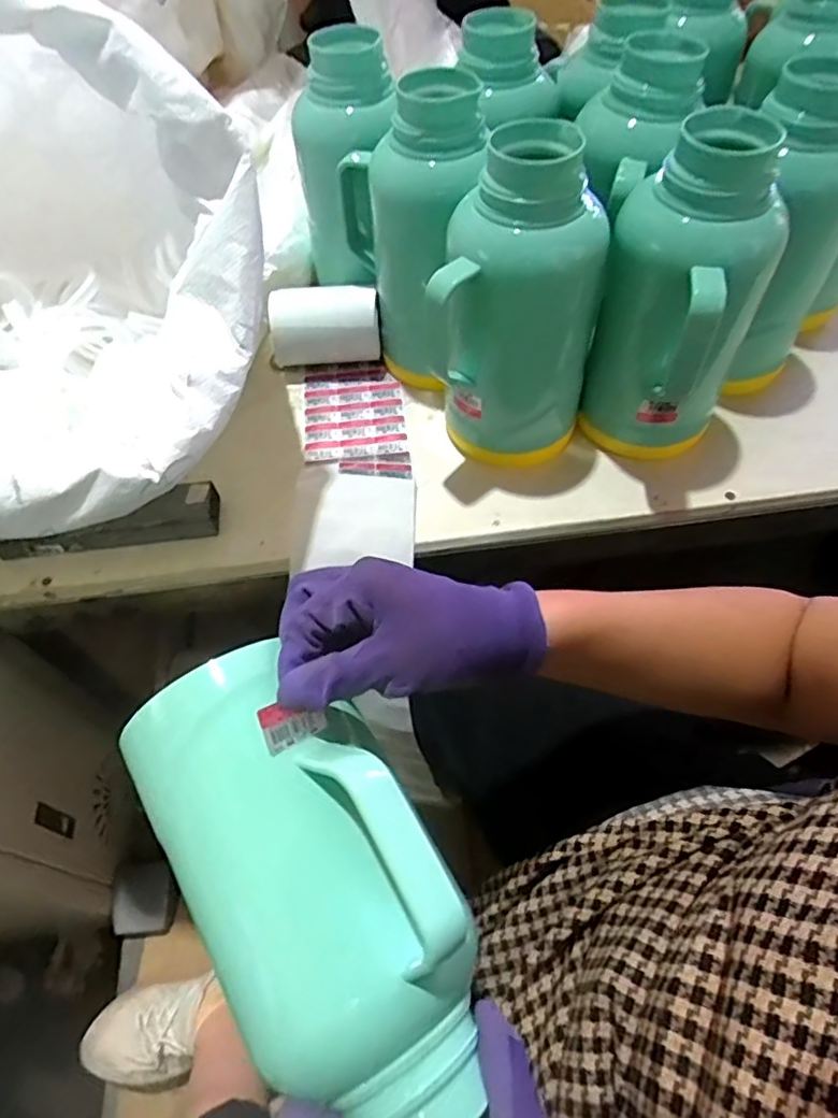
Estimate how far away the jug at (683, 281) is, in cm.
54.7
